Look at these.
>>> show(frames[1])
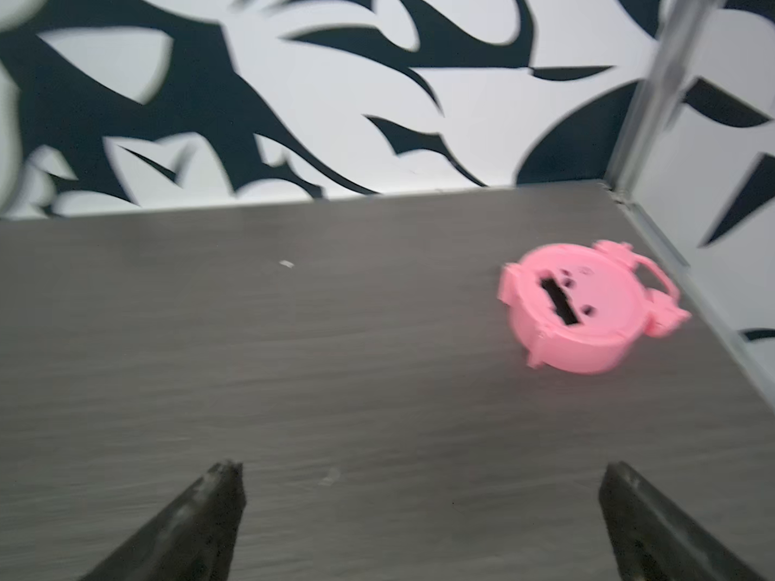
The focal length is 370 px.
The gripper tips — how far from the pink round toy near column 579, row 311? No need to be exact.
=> Approximately 219mm.
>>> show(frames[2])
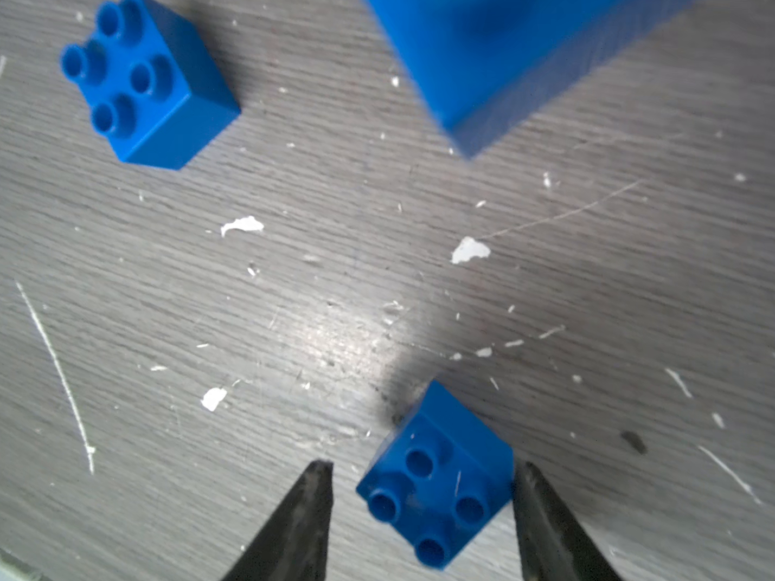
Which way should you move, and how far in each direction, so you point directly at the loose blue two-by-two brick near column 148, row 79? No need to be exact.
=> 80mm left, 87mm up.
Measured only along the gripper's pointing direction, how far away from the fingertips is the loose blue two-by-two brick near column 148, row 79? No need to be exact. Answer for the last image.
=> Approximately 47mm.
